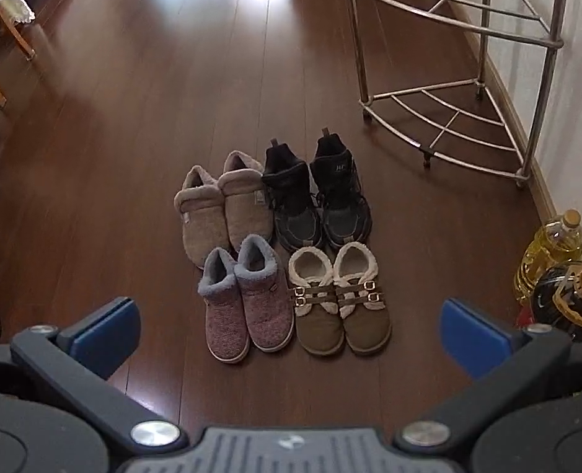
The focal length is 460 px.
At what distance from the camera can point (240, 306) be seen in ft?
3.206

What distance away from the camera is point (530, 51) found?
2.921 ft

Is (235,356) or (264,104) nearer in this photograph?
(235,356)

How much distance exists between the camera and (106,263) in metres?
1.193

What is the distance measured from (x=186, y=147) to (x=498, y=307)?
0.973 meters

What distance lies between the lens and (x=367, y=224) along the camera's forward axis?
105.1 centimetres

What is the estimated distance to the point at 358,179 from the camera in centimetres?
115.7

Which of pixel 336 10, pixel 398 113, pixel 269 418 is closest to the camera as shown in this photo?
pixel 269 418

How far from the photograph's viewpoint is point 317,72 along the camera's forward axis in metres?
1.412

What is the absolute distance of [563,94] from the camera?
30.15 inches

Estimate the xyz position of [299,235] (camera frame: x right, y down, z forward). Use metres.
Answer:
(0.019, -0.003, 1.045)

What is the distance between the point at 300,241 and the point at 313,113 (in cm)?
45.9

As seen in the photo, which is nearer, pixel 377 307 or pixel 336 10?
pixel 377 307

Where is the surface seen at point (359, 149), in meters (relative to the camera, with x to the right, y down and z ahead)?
(0.183, -0.228, 1.208)

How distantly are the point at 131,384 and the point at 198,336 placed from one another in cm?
19.9

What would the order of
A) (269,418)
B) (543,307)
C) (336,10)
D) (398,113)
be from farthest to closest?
(336,10)
(398,113)
(269,418)
(543,307)

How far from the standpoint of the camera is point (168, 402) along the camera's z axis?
95.5 centimetres

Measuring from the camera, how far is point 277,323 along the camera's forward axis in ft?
3.086

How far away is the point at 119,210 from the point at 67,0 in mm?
1937

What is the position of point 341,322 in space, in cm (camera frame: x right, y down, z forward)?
(10.2, 17.7, 93.8)

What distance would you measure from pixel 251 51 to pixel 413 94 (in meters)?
0.623

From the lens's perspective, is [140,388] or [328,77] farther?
[328,77]

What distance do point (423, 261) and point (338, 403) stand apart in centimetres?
36.0
